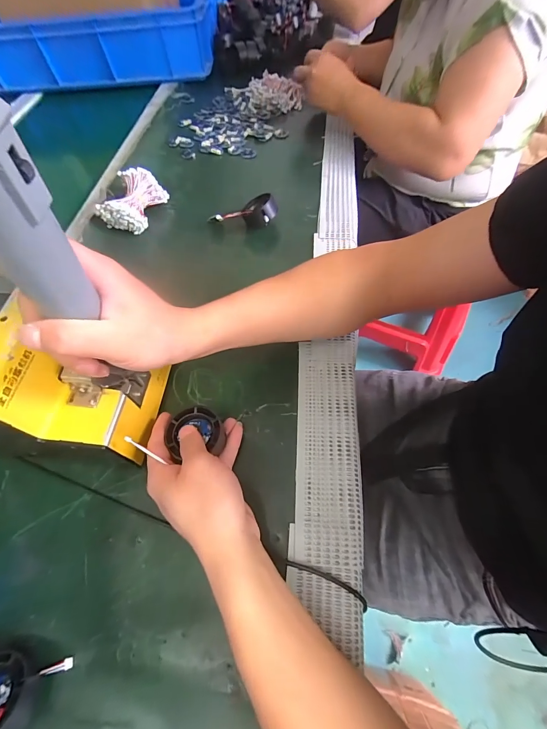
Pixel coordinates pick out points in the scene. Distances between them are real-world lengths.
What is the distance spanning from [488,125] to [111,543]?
2.393ft

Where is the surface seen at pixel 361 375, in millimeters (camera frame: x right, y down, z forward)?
(152, 20, 559)

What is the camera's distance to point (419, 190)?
663 millimetres

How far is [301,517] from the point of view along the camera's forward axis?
28.9 centimetres

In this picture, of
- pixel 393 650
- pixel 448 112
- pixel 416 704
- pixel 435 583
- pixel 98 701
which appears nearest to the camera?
pixel 98 701

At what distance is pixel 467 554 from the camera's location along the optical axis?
391 millimetres

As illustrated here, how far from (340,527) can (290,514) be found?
0.147 ft

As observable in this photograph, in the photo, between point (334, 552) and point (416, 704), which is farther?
point (416, 704)

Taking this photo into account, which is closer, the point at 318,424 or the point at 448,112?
the point at 318,424

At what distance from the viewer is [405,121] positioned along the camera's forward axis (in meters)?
0.502

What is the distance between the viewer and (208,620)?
0.258m

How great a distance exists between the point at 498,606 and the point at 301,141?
0.800 metres

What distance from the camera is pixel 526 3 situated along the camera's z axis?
423mm

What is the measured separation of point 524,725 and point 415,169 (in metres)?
1.236

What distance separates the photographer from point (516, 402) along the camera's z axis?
42.6 centimetres

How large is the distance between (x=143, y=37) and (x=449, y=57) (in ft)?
2.073

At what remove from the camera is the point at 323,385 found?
358mm

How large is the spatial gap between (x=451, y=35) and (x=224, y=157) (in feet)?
1.261

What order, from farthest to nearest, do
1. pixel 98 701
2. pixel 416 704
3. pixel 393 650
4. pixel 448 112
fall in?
1. pixel 393 650
2. pixel 416 704
3. pixel 448 112
4. pixel 98 701

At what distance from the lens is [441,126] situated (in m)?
0.484

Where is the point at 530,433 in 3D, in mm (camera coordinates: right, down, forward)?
(321, 86, 406)

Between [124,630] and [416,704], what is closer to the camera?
[124,630]

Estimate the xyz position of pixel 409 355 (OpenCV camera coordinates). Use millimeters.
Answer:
(471, -31, 1127)
